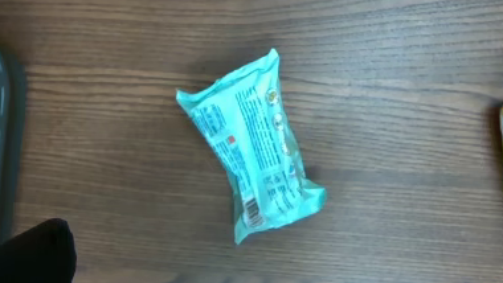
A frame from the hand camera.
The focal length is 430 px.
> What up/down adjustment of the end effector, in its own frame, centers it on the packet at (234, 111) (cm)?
Move the gripper 7.9 centimetres down.
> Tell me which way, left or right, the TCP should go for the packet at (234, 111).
I'm going with left.
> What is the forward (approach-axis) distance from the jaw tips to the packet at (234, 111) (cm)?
20.6 centimetres or so.
